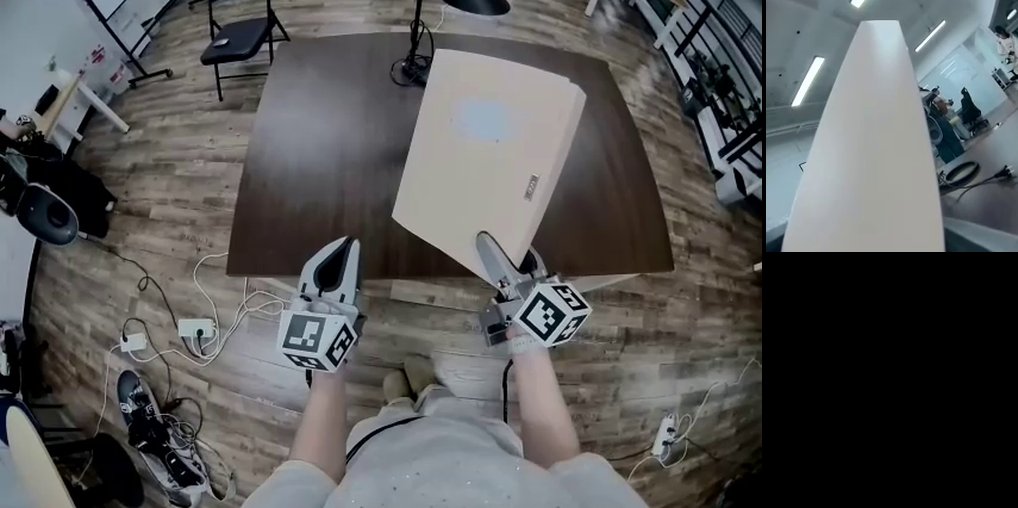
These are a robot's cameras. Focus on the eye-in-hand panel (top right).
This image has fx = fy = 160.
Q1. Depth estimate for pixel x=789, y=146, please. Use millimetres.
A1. approximately 3683 mm

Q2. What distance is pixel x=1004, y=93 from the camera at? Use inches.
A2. approximately 193.3 in

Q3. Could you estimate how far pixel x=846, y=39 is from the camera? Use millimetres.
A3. approximately 3675 mm

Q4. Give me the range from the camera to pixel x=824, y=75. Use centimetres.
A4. approximately 427.0 cm

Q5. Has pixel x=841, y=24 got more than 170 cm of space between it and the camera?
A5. yes

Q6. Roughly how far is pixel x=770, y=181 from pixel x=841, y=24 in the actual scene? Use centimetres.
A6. approximately 393.8 cm

